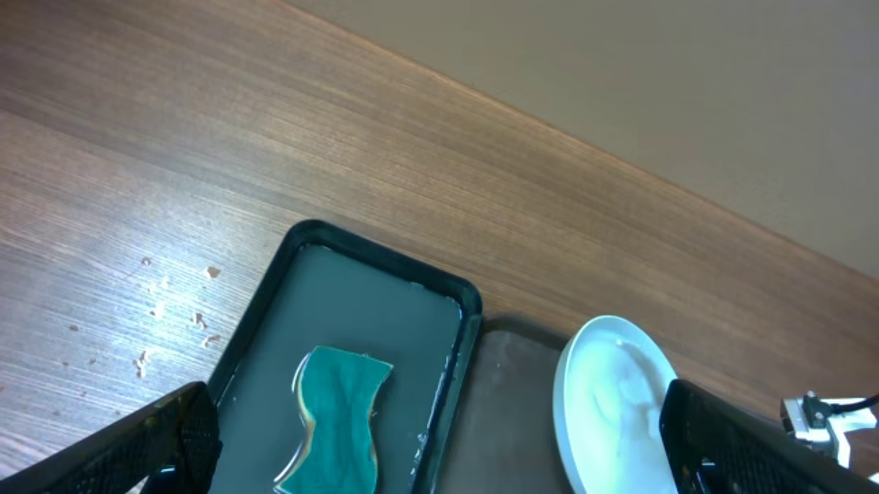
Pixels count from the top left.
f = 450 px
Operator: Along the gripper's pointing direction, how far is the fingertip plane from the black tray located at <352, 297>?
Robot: 0.281 metres
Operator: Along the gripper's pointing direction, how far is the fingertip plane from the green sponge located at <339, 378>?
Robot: 0.207 metres
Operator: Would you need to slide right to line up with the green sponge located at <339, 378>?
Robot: no
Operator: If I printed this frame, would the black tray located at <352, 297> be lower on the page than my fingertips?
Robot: no
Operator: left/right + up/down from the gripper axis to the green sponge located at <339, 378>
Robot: left 0.081 metres and down 0.182 metres
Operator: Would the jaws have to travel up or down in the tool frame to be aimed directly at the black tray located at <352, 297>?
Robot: down
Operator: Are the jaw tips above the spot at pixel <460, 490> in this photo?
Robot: yes
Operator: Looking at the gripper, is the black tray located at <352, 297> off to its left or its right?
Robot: left
